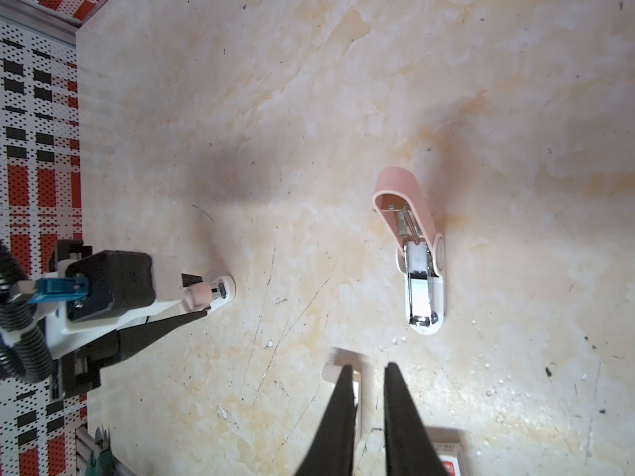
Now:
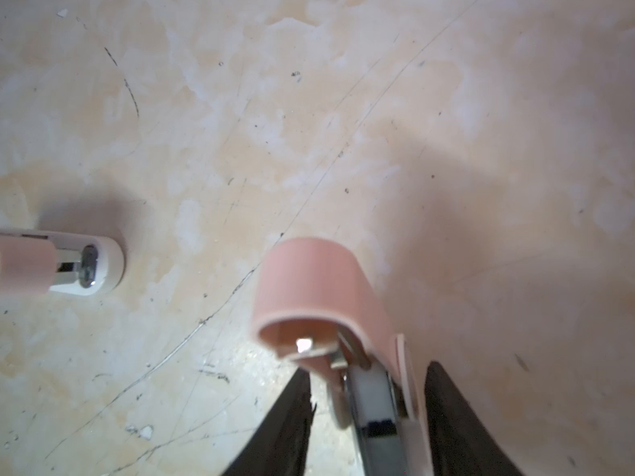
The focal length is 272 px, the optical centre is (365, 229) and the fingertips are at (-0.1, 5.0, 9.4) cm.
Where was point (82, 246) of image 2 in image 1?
[217, 281]
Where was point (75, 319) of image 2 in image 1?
[228, 318]
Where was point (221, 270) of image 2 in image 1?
[264, 258]
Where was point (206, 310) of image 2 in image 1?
[267, 277]
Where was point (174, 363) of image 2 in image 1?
[266, 307]
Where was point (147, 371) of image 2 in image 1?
[260, 318]
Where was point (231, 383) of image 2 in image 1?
[288, 300]
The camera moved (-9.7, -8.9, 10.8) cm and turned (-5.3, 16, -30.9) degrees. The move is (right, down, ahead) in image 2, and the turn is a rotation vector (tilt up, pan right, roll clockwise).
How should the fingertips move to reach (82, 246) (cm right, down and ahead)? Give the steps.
Same point in image 1: (217, 281)
Lens distortion: small
Without the rotation = (217, 281) rotated by (5.3, -16, 30.9) degrees = (100, 140)
Disparity in y = 140 - 246 = -106 px
Pixels from centre = 140 - 229 = -89 px
Depth = (focal length * move down - pixels from centre * move ahead) / disparity = (272 * (-8.9) - (-89) * 10.8) / (-106) = (-2420.8 - (-961.2)) / (-106) = -1459.6 / (-106) = 13.8 cm
Right of the camera: about -14.5 cm
Down from the camera: about 0.8 cm
Offset = (right, down, depth) - fingertips = (-14.5, 0.8, 13.8) - (-0.1, 5.0, 9.4) = (-14.4, -4.2, 4.4) cm
Between the fingers? no
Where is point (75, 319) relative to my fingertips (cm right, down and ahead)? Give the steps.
Same point in image 1: (228, 318)
Lens distortion: small
Without the rotation = (228, 318) rotated by (5.3, -16, 30.9) degrees = (92, 186)
Disparity in y = 186 - 319 = -133 px
Pixels from centre = 186 - 229 = -43 px
Depth = (focal length * move down - pixels from centre * move ahead) / disparity = (272 * (-8.9) - (-43) * 10.8) / (-133) = (-2420.8 - (-464.4)) / (-133) = -1956.4 / (-133) = 14.7 cm
Right of the camera: about -15.9 cm
Down from the camera: about 4.6 cm
Offset = (right, down, depth) - fingertips = (-15.9, 4.6, 14.7) - (-0.1, 5.0, 9.4) = (-15.8, -0.4, 5.3) cm
Between the fingers? no
